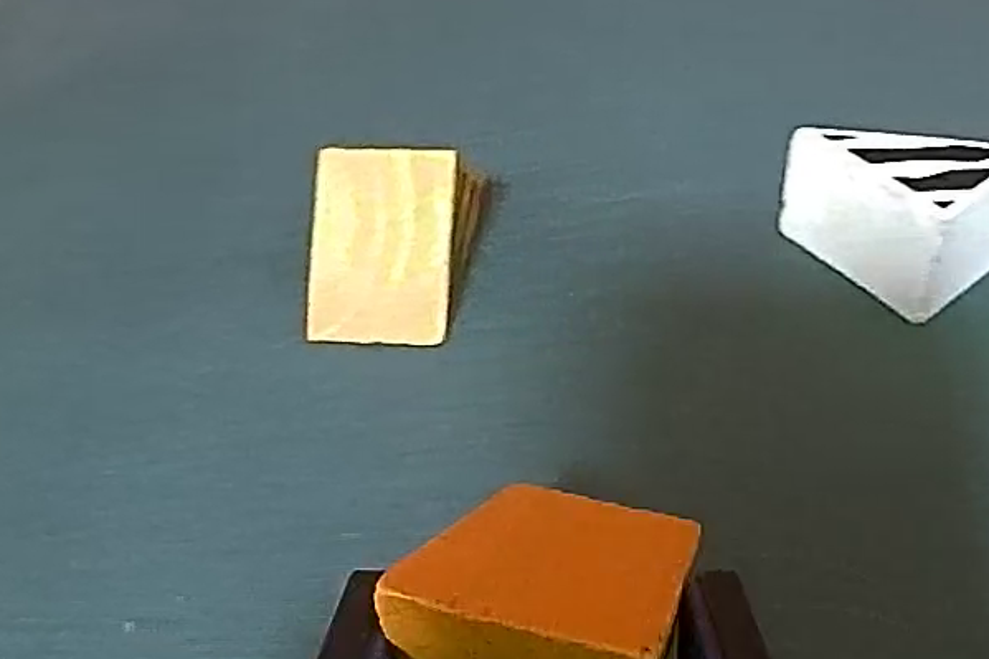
Would pushing the orange wooden block at (x=540, y=620) to the left, as seen from the camera, move it toward the yellow wedge? yes
Counting pixel rows from the top of the image, which of the yellow wedge or the orange wooden block at (x=540, y=620) has the higher row index? the orange wooden block
If the camera's view of one object were obstructed by the other after lining them up, which would be doing the obstructing, the orange wooden block at (x=540, y=620) or the yellow wedge? the orange wooden block
If this photo were rotated 180 degrees, which would then sit nearer the bottom edge, the orange wooden block at (x=540, y=620) or the yellow wedge? the yellow wedge
If a bug swapped left and right in a detector, which object would it wrongly call the right one, the yellow wedge or the orange wooden block at (x=540, y=620)? the yellow wedge
